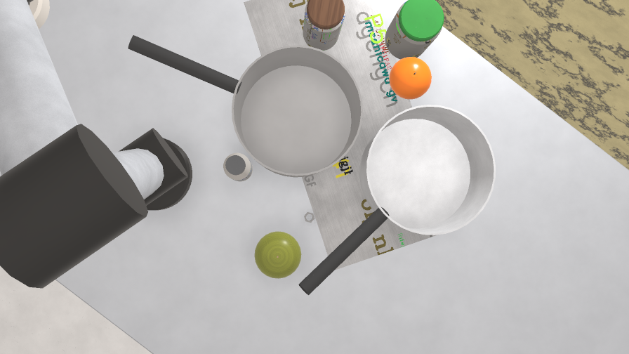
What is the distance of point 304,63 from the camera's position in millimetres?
1039

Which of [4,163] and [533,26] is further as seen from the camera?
[533,26]

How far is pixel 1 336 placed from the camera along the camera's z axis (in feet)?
5.747

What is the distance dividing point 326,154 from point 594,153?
1.534 feet

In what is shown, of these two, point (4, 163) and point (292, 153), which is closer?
point (4, 163)

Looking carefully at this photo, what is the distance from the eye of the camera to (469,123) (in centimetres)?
96.2

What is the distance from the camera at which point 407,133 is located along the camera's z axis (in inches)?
41.73

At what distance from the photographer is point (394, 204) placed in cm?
105.3

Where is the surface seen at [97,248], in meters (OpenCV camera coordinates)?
(-0.174, 0.057, 0.495)

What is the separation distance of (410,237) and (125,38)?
1.938 feet

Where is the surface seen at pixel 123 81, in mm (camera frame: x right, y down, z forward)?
(-323, -162, 1046)

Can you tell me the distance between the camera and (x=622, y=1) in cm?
109.9

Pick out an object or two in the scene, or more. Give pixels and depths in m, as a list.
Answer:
- bottle (238,167): 0.947 m
- jar (414,28): 0.941 m
- pot (419,178): 1.057 m

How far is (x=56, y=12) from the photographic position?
3.434ft

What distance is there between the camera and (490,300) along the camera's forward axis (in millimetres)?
1058

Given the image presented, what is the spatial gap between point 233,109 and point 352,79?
0.187m

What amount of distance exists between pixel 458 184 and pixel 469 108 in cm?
13.4

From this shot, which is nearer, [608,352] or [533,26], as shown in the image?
[608,352]
